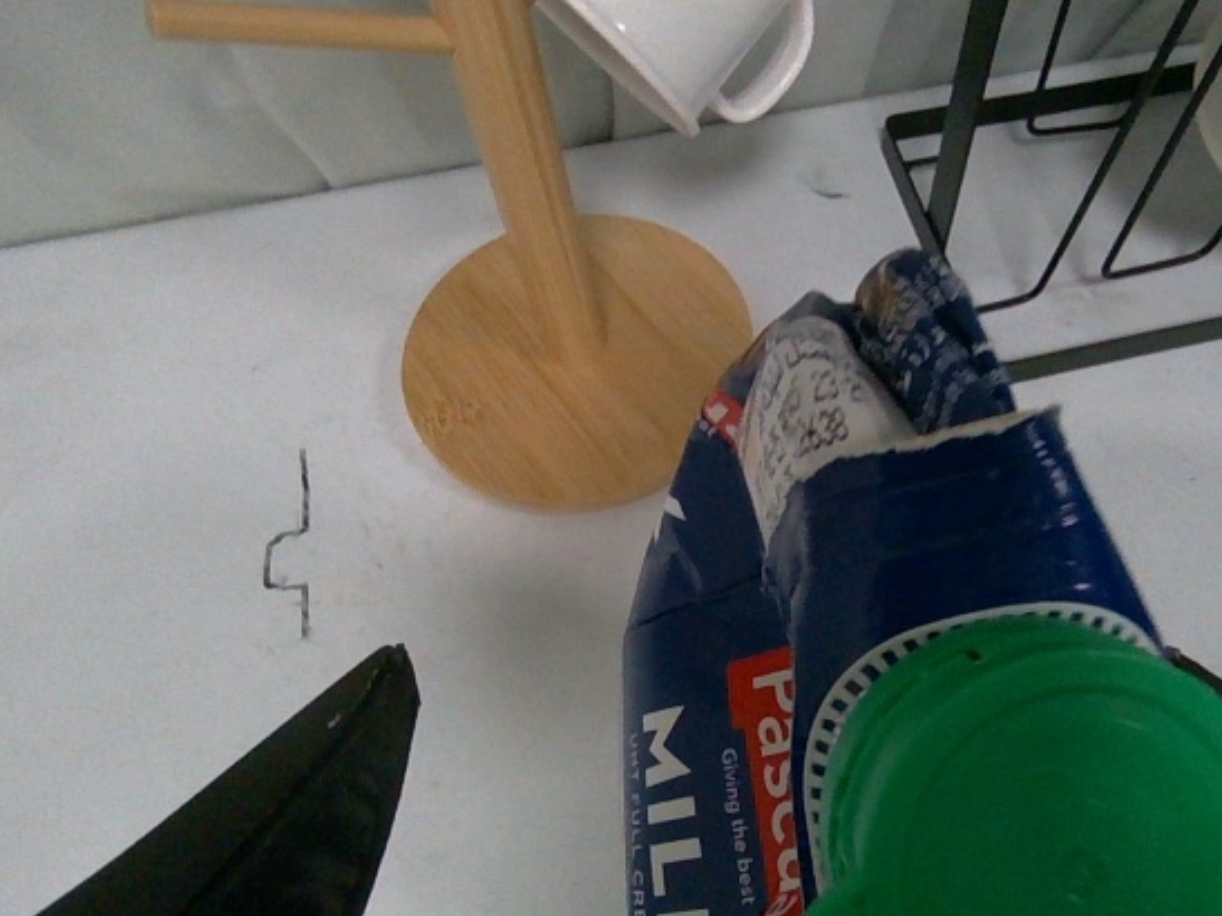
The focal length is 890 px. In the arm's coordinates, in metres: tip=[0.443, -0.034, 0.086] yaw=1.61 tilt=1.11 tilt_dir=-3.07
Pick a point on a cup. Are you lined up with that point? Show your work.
Cup: pixel (669, 1)
Going straight down, the gripper lands at: (760, 655)
Error right in the image ≈ -0.014 m
Error up in the image ≈ 0.163 m
Image right, in the arm's axes = (cos(yaw), sin(yaw)) = (cos(1.61), sin(1.61)) = (-0.039, 0.999)
Image up, in the arm's axes = (-sin(yaw), cos(yaw)) = (-0.999, -0.039)
Move = error right × image right + error up × image up = -0.014 × (-0.039, 0.999) + 0.163 × (-0.999, -0.039) = (-0.162, -0.020) m
New position = tip + move = (0.443, -0.034) + (-0.162, -0.020) = (0.281, -0.054) m
Distance to move = √((-0.162)² + (-0.020)²) = 0.163 m
Lined up (within 0.02 m)? 0.163 ≥ 0.02, so no
